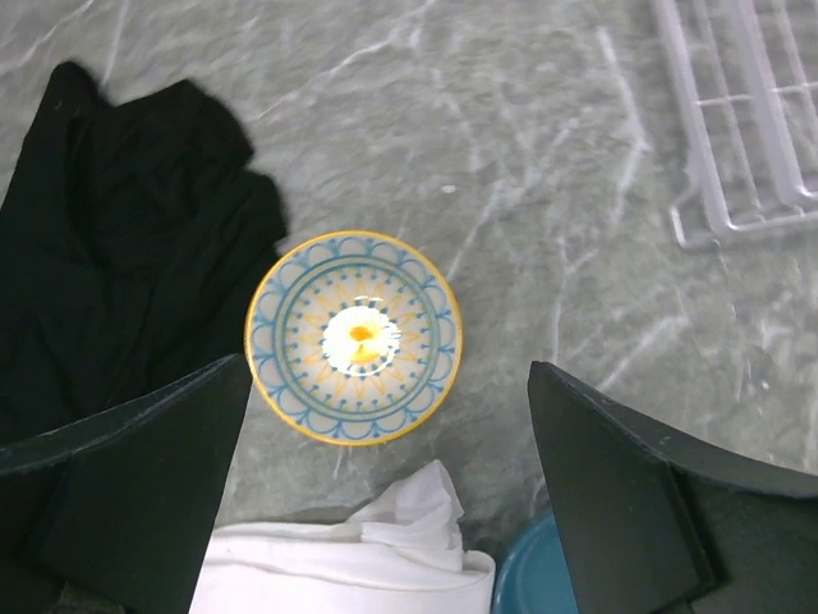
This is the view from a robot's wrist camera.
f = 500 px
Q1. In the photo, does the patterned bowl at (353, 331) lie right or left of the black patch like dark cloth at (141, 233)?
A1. right

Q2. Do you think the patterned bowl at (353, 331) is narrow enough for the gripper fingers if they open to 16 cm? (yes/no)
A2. yes

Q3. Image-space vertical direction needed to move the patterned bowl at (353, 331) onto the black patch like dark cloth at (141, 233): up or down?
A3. up

